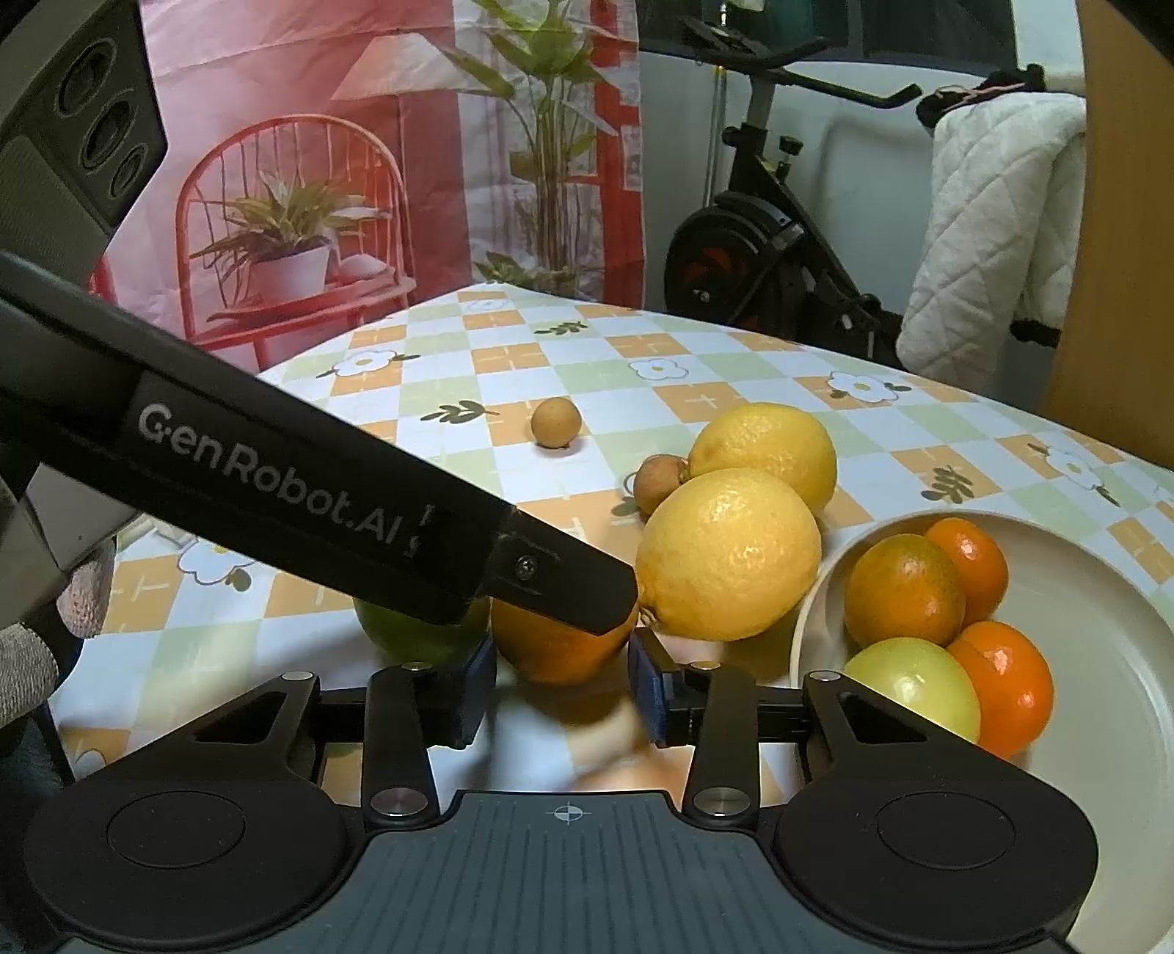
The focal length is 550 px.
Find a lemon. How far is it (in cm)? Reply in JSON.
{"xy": [727, 555], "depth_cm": 15.9}
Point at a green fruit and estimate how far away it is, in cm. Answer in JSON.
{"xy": [405, 641], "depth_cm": 15.6}
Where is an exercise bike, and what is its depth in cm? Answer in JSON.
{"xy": [752, 263], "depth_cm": 108.3}
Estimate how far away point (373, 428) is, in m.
0.325
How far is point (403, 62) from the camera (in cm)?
65.8
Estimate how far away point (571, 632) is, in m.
0.147
